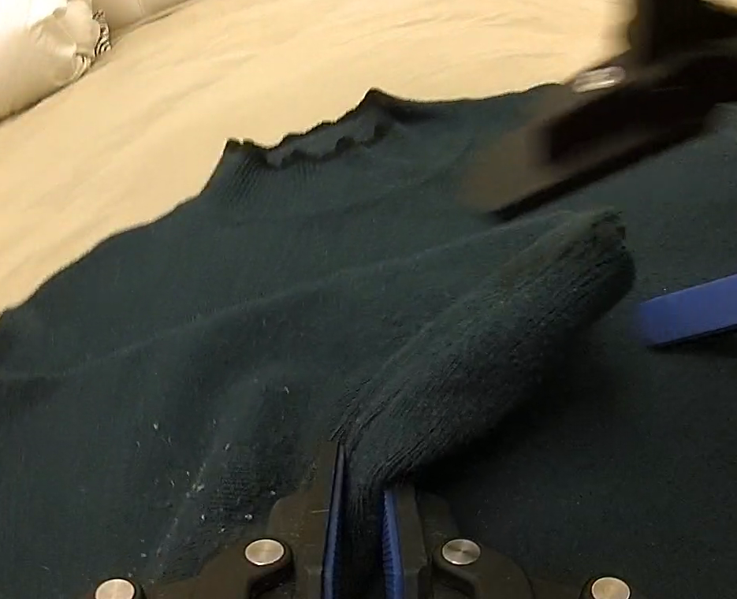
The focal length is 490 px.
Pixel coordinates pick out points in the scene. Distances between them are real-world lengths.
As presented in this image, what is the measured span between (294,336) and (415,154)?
138 millimetres

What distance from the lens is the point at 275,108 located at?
37.0 centimetres

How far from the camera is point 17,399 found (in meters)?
0.15

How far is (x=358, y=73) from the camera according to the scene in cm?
39.9

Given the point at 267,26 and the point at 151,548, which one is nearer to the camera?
the point at 151,548

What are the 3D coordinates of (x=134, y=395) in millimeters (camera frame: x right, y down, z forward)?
(-78, 31, 149)

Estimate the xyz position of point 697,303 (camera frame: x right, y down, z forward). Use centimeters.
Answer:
(10.6, -0.1, 13.3)

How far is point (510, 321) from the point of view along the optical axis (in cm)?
11.8

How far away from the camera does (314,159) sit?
0.26 meters

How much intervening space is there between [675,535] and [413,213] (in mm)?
159

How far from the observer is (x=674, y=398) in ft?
0.40

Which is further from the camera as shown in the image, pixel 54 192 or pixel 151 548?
pixel 54 192

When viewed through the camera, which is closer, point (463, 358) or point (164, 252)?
point (463, 358)

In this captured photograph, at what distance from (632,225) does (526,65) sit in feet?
0.82

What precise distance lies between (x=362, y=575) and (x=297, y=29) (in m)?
0.69

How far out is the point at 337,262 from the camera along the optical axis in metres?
0.19

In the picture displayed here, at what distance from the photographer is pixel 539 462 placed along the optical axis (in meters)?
0.12
